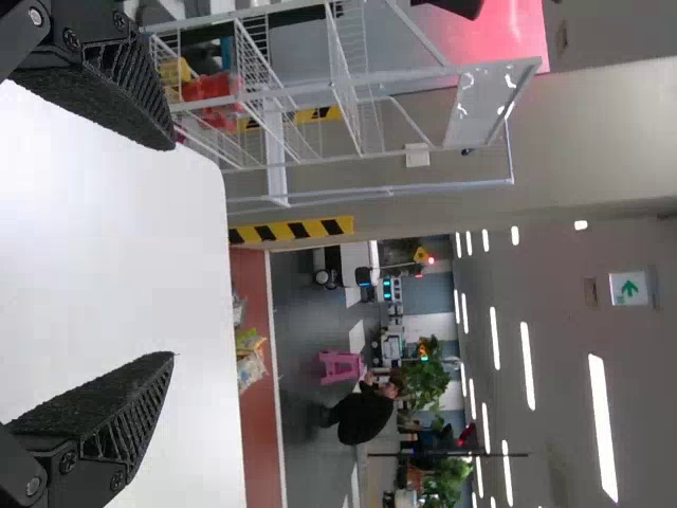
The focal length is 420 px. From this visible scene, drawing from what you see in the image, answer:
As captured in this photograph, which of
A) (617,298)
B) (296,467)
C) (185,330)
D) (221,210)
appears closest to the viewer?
(185,330)

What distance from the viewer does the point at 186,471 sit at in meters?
0.478

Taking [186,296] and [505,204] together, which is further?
[505,204]

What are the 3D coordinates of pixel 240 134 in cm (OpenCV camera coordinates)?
(-53.9, -63.9, 230.4)

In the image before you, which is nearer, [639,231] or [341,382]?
[639,231]

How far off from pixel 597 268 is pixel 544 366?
7.652 feet

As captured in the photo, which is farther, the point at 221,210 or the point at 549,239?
the point at 549,239

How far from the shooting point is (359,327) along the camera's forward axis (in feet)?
26.146

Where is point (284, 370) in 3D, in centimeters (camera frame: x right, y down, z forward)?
(-44.5, 100.3, 344.0)

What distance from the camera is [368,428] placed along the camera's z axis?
4.476 metres

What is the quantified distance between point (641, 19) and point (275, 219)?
272.6 cm

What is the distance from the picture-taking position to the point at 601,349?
373.1 cm

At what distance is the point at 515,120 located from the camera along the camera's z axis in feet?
6.784

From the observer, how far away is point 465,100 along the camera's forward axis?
126.2cm

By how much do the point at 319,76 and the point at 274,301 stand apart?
1821mm

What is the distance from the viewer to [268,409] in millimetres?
2982

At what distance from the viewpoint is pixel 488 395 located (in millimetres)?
9333

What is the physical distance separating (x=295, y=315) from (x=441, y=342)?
674.7cm

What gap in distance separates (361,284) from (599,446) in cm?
273.4

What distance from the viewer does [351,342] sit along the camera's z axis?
699.9 cm

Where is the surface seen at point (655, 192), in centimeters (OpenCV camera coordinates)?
(149.9, -27.3, 194.0)

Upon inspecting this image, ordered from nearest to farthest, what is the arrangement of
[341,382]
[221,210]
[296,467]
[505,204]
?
1. [221,210]
2. [505,204]
3. [296,467]
4. [341,382]

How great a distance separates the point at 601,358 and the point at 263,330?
9.948 feet
